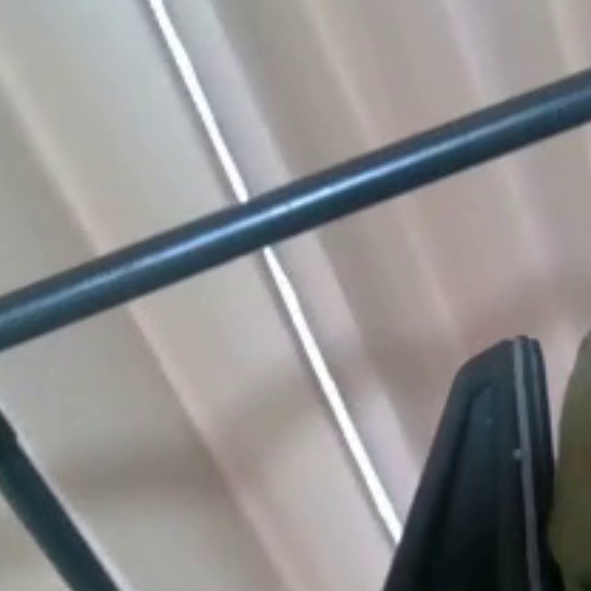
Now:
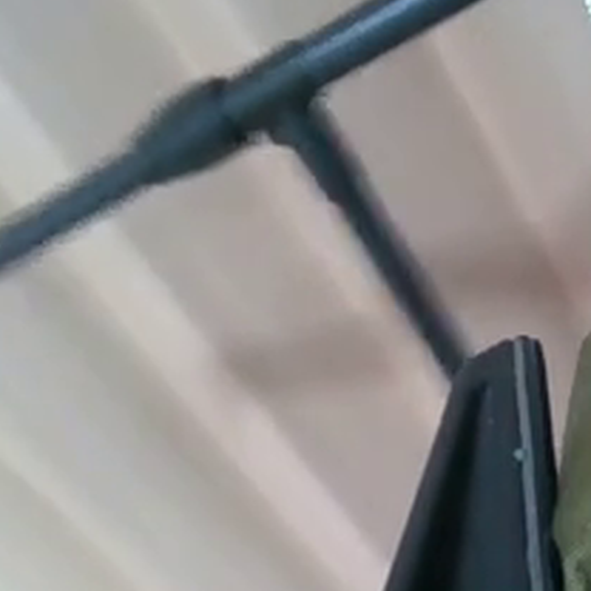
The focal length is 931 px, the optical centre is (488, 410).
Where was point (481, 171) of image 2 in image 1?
[141, 373]
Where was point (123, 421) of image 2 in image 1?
out of view
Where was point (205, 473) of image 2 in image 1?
out of view
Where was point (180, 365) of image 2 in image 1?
out of view
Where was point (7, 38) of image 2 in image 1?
out of view
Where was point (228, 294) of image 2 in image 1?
out of view
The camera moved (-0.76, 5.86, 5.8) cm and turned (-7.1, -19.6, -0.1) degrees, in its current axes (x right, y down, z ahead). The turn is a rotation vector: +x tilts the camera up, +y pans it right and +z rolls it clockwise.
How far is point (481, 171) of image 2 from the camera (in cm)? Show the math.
In image 1: (141, 373)
Lens distortion: small
Corrected for the turn = (141, 373) rotated by (7.1, 19.6, 0.1) degrees = (473, 261)
Disparity in y = 261 - 171 = 90 px
Pixels from centre = 261 - 410 = -149 px
Depth = (focal length * move down - pixels from centre * move ahead) / disparity = (931 * 5.86 - (-149) * 5.8) / 90 = (5455.66 - (-864.2)) / 90 = 6319.86 / 90 = 70.2 cm
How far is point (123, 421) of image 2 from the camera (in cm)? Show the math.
In image 1: out of view, so can't triangulate
Estimated depth ~ 83.4 cm
